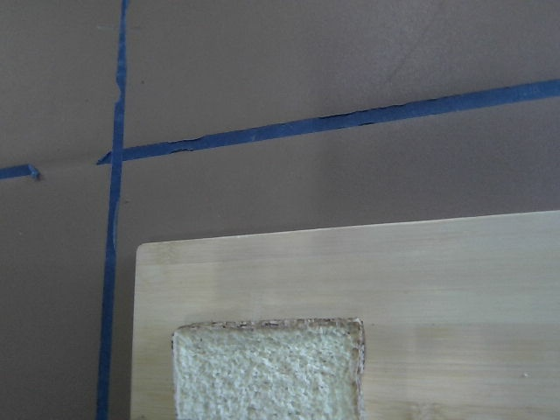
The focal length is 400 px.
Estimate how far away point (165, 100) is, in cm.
31.2
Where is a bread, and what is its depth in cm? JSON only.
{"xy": [284, 367], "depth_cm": 21.7}
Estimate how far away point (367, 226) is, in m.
0.24
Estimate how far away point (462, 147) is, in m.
0.24
